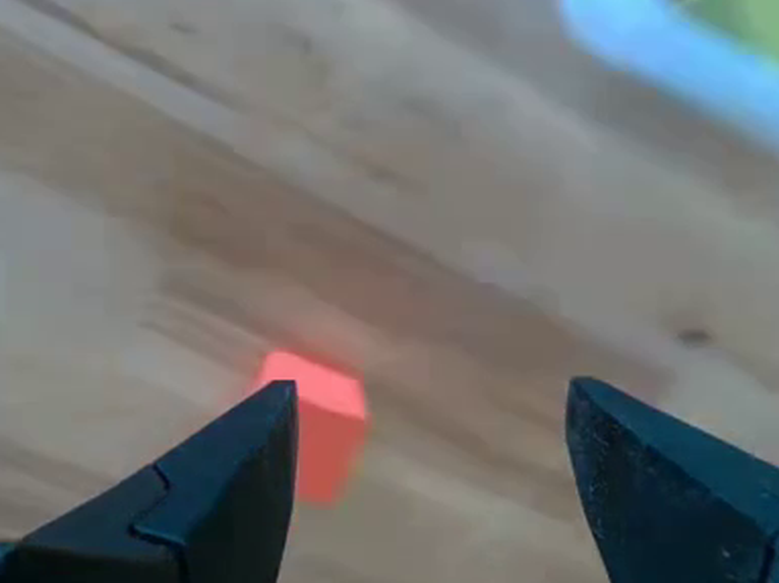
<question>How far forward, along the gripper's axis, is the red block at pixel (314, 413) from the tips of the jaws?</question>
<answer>6.6 centimetres</answer>
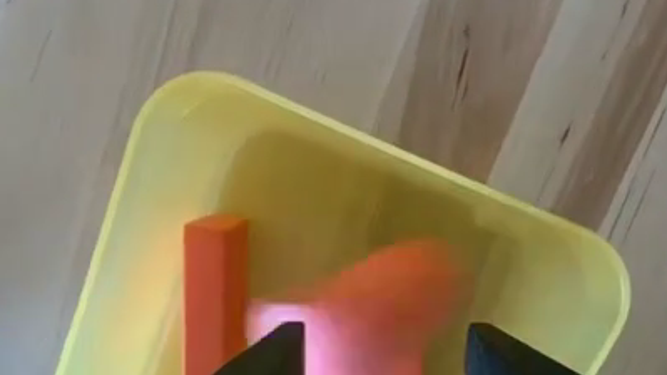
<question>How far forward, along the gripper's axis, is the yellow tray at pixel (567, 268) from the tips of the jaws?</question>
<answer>8.6 centimetres</answer>
